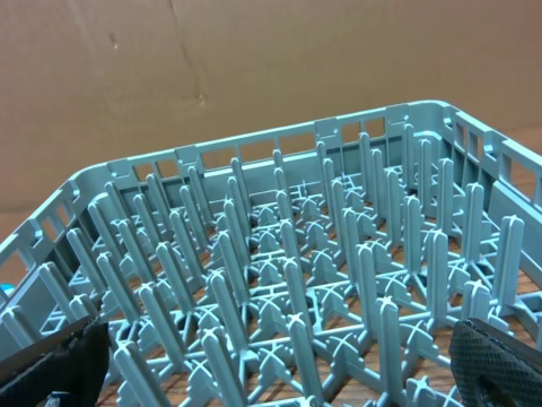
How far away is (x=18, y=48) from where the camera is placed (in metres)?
0.55

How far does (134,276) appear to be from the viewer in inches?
16.42

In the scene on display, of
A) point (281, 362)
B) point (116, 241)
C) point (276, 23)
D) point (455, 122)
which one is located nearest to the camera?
point (281, 362)

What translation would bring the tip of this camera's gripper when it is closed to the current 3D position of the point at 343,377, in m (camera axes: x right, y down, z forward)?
(0.051, 0.091, 0.169)

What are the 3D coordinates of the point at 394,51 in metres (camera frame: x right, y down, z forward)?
(0.181, -0.222, 0.528)

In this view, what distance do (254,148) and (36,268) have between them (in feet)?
1.14

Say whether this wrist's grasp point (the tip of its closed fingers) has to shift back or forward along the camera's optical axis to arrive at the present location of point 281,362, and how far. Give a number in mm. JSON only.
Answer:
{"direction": "forward", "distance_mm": 171}

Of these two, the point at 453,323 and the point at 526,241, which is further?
the point at 526,241

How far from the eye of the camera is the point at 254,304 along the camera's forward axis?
34.0 cm

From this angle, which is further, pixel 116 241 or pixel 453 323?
pixel 116 241

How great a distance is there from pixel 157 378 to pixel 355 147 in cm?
35.0

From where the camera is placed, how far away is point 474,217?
1.028 feet

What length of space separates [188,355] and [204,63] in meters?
0.42

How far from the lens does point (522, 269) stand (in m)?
0.32

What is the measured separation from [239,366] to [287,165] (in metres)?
0.28

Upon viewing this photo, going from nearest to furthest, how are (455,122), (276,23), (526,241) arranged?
(526,241)
(455,122)
(276,23)

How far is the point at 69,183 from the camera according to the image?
1.500ft

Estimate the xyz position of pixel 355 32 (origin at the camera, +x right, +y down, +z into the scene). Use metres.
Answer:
(0.121, -0.245, 0.518)

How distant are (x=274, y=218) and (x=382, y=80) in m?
0.28

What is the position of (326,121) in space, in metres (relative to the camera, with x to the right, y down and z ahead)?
(0.072, -0.105, 0.469)

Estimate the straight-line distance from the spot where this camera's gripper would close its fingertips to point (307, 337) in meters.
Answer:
0.14

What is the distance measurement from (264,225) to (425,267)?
0.20 meters

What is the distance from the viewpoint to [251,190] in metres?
0.50

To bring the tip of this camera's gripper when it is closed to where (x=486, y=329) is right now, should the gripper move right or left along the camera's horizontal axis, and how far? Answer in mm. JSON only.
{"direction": "right", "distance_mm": 47}

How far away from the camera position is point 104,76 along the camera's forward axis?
56.2 centimetres

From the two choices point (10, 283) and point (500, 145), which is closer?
point (500, 145)

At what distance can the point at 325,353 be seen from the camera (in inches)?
10.87
